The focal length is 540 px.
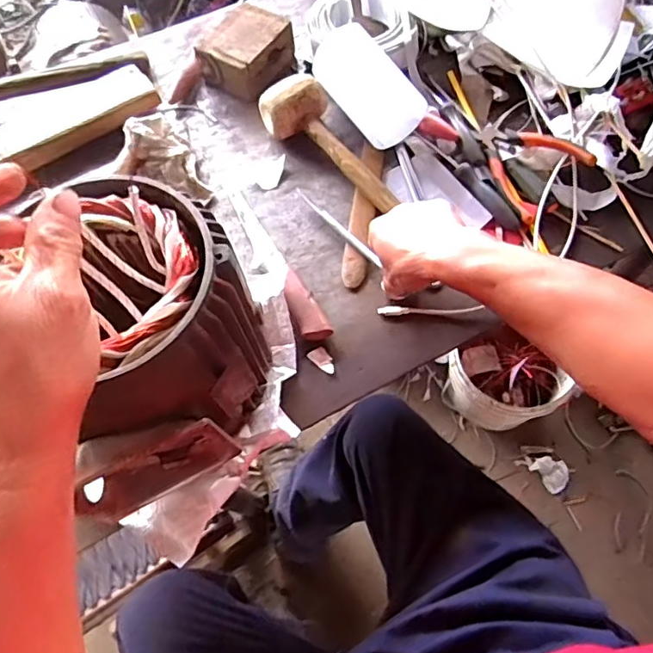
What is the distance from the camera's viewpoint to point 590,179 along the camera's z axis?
606mm

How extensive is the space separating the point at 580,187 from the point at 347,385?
1.195 ft

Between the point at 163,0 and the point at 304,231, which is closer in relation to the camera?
the point at 304,231

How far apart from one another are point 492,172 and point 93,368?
1.721 ft

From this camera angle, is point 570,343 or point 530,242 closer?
point 570,343

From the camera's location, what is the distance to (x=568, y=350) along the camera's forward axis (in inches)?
15.40

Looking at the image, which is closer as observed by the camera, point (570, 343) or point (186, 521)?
point (570, 343)

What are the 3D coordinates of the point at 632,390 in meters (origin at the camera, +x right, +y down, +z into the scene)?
(0.209, 0.043, 0.360)

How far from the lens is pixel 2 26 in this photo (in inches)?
66.49

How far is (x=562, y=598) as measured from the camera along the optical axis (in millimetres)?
518

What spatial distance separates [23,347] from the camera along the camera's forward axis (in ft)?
0.77

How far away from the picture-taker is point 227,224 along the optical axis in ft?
2.09

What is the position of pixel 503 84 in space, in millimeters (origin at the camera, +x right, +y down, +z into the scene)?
(236, -321, 691)

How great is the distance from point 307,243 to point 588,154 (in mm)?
330

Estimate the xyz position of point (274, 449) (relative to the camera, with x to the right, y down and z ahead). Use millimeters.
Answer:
(-101, 245, 1114)

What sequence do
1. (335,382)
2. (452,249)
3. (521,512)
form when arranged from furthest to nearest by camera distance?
(521,512) > (335,382) > (452,249)

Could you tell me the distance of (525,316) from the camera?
40.8cm

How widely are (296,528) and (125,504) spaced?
0.53 meters

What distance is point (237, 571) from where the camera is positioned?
41.39 inches

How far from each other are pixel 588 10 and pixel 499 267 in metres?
0.39

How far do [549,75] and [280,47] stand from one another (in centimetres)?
35.1

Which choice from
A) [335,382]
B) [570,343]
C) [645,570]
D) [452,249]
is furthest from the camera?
[645,570]

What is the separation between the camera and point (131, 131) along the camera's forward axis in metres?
0.63
